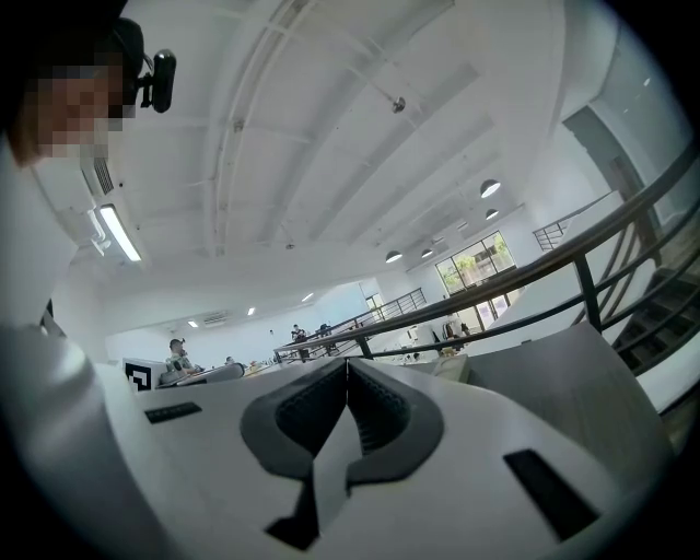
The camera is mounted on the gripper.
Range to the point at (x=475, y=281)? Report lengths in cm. 625.3 cm
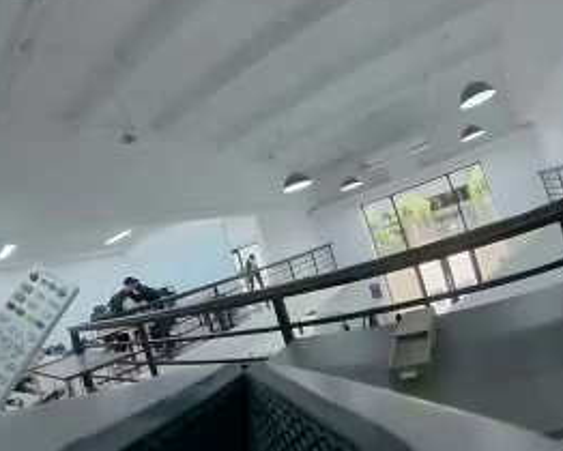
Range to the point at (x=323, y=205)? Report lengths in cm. 838.4 cm
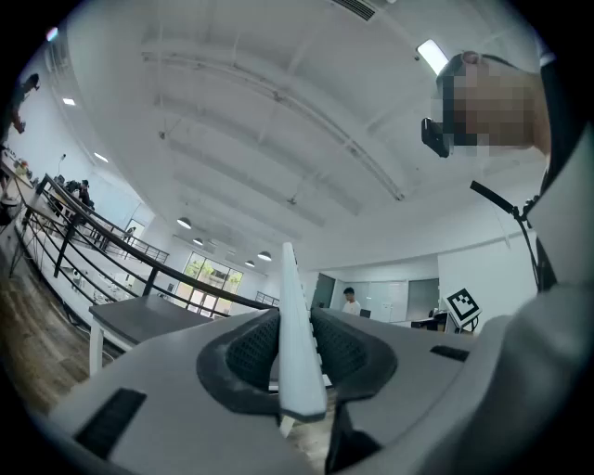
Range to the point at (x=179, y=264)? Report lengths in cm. 624.0 cm
